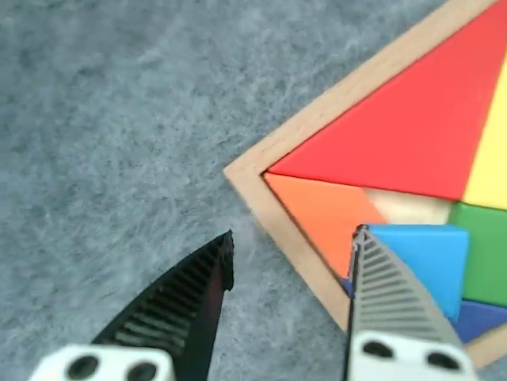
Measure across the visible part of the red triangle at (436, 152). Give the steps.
Physical size ≈ 4.6 cm
Edges: (386, 83), (464, 191)
Apparent size = sqrt((464 - 386)^2 + (191 - 83)^2) = 133 px
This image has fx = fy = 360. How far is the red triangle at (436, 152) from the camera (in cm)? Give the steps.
Distance from the camera = focal length * physical size / apparent size = 360 * 4.6 / 133 = 12.5 cm
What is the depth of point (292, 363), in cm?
15.8
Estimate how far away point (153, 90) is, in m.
0.141
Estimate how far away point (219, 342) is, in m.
0.161
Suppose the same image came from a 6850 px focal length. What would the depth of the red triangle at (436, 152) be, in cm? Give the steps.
Distance from the camera = focal length * physical size / apparent size = 6850 * 4.6 / 133 = 236.9 cm
